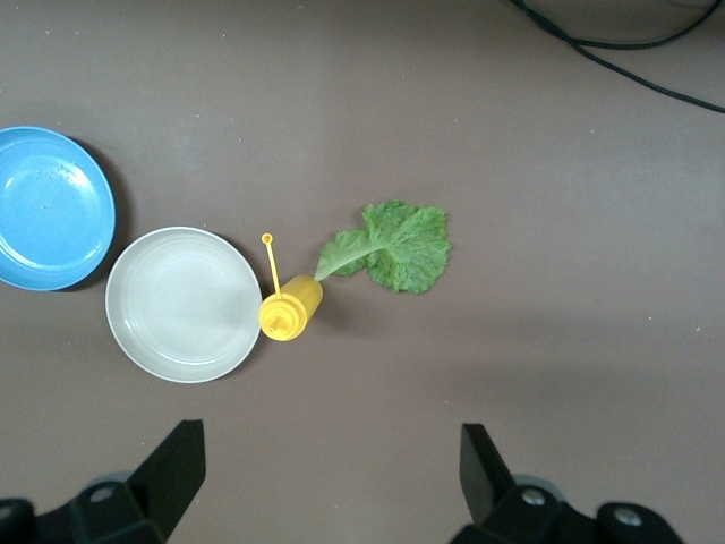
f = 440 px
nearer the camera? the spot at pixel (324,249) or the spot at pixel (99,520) The spot at pixel (99,520).
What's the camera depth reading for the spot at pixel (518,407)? About 58.2cm.
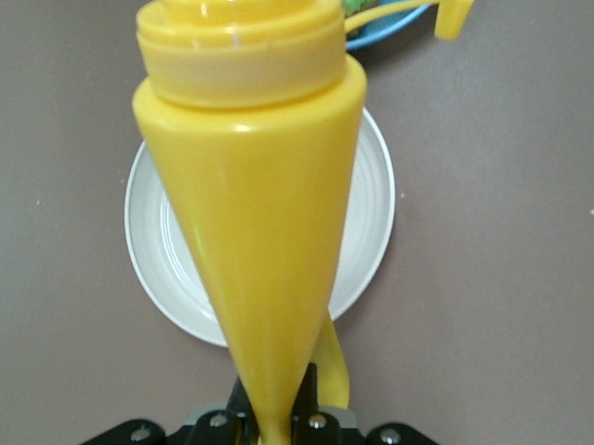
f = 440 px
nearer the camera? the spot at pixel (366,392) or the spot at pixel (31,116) The spot at pixel (366,392).
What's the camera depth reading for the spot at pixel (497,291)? About 26.8cm.
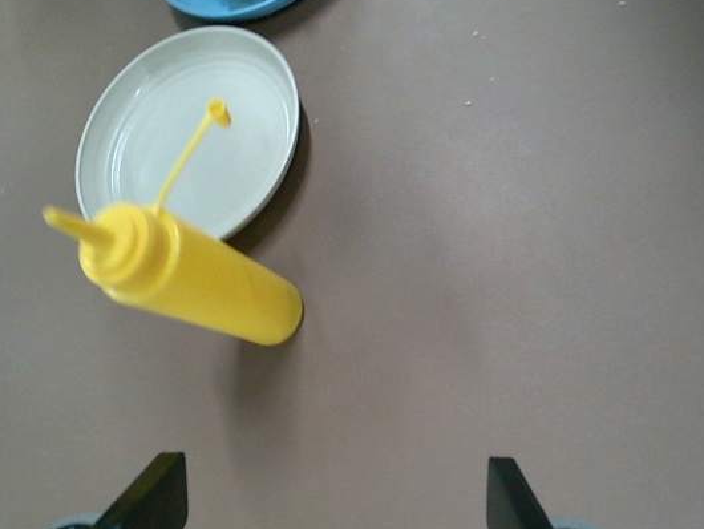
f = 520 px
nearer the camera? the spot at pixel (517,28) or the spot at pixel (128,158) The spot at pixel (517,28).
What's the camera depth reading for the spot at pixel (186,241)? About 24.6cm.
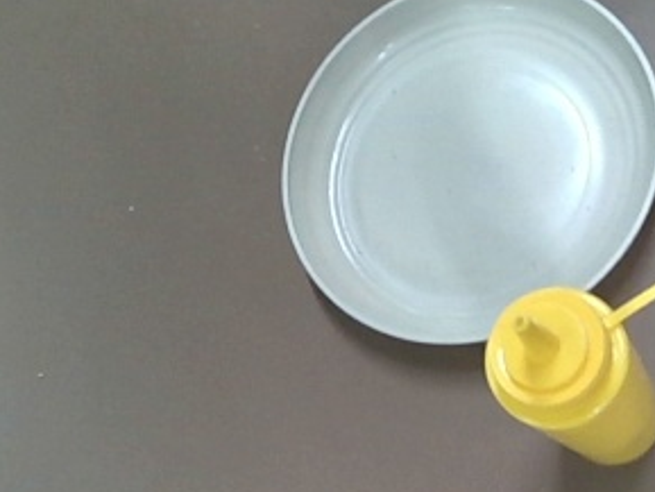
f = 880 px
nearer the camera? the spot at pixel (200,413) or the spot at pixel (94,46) The spot at pixel (200,413).
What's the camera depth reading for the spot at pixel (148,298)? About 53.0cm.
